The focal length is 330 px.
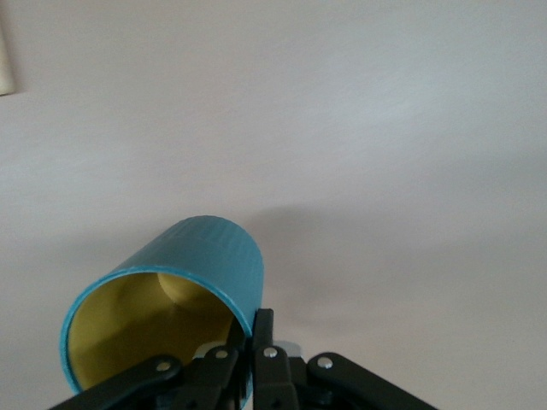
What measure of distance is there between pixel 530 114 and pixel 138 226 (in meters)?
0.350

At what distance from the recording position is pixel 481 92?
0.276m

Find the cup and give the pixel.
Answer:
[184,282]

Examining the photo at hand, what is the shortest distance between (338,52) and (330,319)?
0.232 metres

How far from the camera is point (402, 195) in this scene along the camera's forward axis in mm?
286

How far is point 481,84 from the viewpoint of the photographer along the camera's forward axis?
0.275 metres

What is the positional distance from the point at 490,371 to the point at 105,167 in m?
0.394

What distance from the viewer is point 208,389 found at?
9.1 centimetres

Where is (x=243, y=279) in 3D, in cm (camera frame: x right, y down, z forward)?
(-1.5, 3.3, 15.0)

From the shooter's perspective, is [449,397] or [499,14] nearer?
[499,14]

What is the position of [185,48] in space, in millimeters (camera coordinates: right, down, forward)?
(-75, -132, 273)

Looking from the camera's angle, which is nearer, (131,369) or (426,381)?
(131,369)

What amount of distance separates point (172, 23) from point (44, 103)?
128mm

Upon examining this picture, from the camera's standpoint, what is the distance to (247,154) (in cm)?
28.3

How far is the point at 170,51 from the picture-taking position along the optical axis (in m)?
0.274

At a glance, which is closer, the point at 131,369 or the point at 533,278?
the point at 131,369

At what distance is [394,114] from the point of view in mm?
278

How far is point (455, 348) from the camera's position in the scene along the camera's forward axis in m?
0.302
